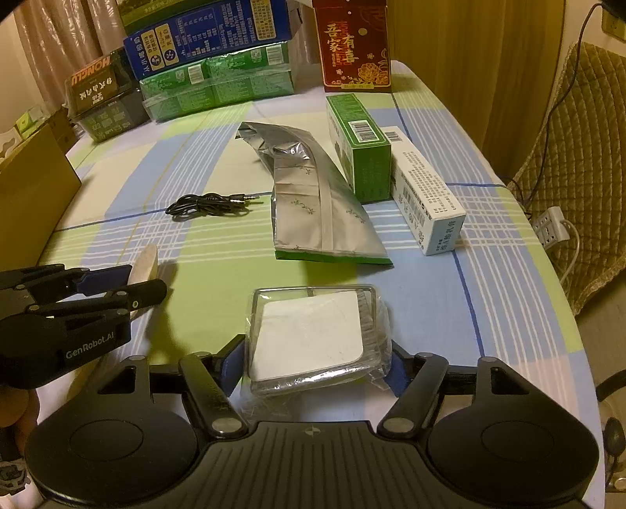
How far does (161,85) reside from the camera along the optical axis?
37.1 cm

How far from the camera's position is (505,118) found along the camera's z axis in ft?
1.909

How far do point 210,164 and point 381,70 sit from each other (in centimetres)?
28.0

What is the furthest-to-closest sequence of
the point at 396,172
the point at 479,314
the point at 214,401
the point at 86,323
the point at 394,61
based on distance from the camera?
the point at 394,61 > the point at 396,172 > the point at 479,314 > the point at 86,323 > the point at 214,401

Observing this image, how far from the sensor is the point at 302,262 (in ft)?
0.702

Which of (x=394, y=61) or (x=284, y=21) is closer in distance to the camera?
(x=284, y=21)

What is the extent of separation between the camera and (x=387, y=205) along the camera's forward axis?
23.9 cm

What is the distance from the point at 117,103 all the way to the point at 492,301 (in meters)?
0.628

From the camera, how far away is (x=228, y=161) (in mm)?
310

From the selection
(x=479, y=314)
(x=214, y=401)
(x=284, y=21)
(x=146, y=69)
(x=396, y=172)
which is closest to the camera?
(x=214, y=401)

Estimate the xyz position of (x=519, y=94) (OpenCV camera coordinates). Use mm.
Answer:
(542, -463, 515)

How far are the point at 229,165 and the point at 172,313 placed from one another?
18.4 cm

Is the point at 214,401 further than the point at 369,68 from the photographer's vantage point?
No

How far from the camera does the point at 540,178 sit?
55.5 cm

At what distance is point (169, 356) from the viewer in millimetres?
179

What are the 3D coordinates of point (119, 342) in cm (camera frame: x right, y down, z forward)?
(-10.7, 3.9, 13.4)

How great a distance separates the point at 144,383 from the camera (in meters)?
0.067

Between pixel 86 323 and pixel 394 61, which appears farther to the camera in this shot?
pixel 394 61

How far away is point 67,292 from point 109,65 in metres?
0.459

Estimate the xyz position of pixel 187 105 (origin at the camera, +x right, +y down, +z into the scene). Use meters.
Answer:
(-0.213, -0.283, 0.409)

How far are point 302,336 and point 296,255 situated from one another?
0.060 m

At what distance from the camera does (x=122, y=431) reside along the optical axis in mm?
47

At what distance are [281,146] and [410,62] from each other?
0.532 meters
